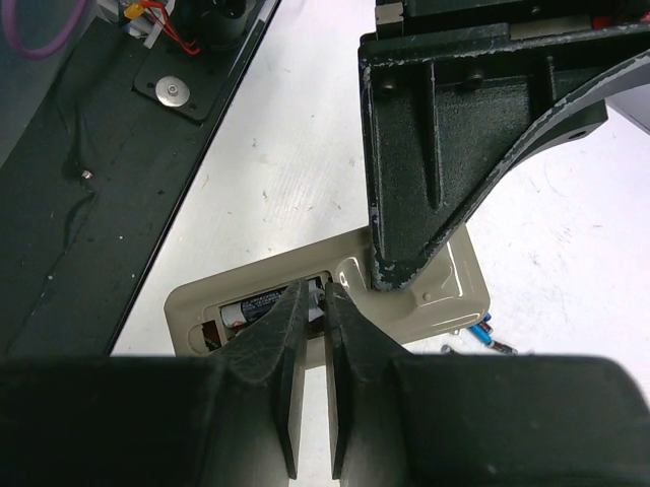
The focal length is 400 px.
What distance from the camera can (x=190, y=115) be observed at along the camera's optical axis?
0.373 meters

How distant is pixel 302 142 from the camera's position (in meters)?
0.416

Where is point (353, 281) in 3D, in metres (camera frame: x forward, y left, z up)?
(0.153, -0.012, -0.015)

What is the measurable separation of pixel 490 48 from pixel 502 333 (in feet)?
1.384

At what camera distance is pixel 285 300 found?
12.1 centimetres

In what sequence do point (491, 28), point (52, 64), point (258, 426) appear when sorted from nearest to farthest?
point (258, 426)
point (491, 28)
point (52, 64)

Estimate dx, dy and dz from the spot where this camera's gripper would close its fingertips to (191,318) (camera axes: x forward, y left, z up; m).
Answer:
(0.014, 0.051, -0.012)

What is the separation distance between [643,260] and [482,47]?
0.628m

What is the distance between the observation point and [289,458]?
0.087 metres

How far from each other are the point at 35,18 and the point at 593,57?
0.420 m

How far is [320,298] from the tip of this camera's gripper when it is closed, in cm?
0.5

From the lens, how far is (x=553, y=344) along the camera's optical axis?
50.1cm

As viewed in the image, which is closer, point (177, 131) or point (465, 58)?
point (465, 58)

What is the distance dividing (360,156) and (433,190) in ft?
1.013

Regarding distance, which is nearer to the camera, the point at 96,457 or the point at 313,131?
the point at 96,457

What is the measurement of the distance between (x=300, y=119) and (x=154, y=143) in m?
0.146

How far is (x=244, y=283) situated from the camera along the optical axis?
0.162 m

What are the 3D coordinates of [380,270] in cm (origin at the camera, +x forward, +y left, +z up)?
(14.2, -2.0, -1.0)

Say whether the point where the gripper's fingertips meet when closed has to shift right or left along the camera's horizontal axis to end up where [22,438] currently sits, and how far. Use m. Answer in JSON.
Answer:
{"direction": "left", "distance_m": 0.020}

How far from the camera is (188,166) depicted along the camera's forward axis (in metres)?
0.373

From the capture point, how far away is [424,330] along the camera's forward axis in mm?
149

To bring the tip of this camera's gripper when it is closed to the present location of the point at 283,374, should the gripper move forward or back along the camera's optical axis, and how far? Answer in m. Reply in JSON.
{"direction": "back", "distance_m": 0.073}

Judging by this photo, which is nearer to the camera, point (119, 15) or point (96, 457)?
point (96, 457)

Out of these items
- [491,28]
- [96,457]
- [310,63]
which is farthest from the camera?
[310,63]

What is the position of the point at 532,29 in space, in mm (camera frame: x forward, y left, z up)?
(135, -72, 73)

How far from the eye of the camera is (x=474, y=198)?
13.5 cm

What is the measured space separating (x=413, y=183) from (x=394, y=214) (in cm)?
1.3
